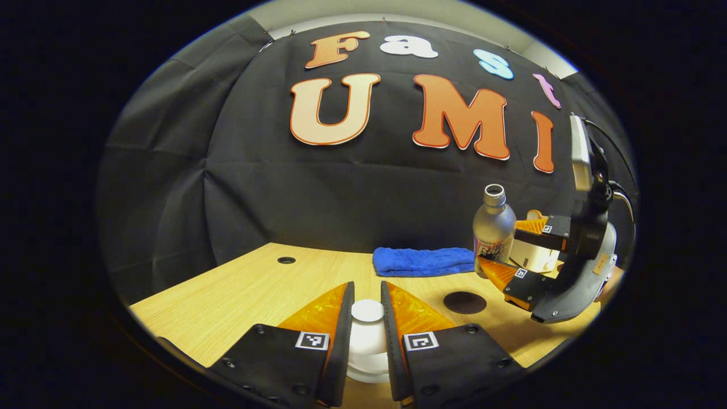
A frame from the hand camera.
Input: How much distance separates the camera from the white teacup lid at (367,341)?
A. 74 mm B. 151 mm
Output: A
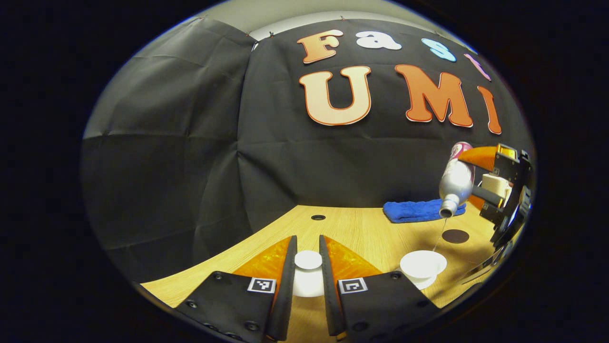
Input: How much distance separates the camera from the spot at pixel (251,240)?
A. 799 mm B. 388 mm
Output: B
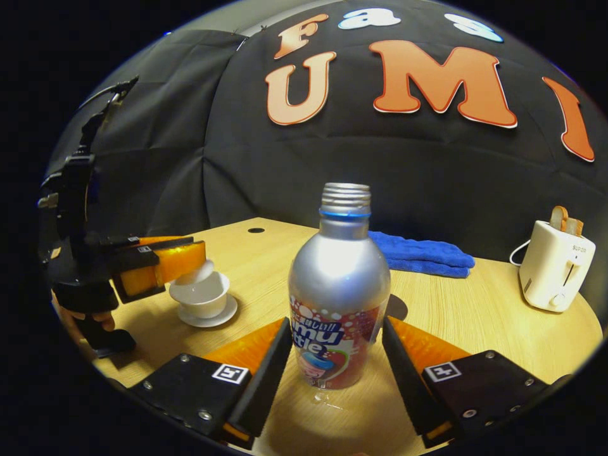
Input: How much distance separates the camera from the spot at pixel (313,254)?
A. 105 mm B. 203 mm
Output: A
